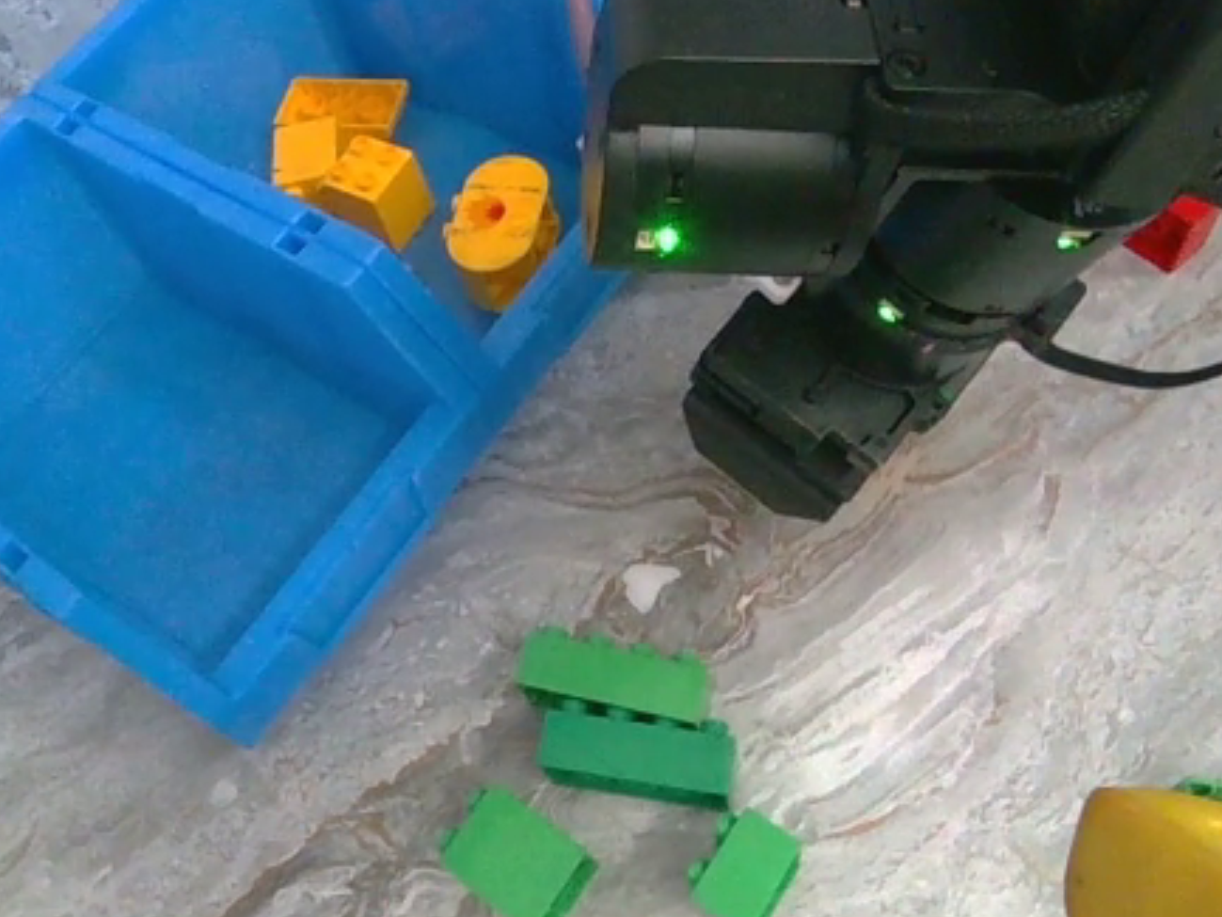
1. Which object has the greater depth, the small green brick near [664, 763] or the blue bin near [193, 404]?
blue bin
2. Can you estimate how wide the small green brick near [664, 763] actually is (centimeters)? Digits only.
2
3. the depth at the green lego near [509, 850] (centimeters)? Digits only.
36
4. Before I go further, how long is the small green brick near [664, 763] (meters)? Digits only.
0.06
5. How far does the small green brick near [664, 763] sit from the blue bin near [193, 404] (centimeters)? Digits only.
28
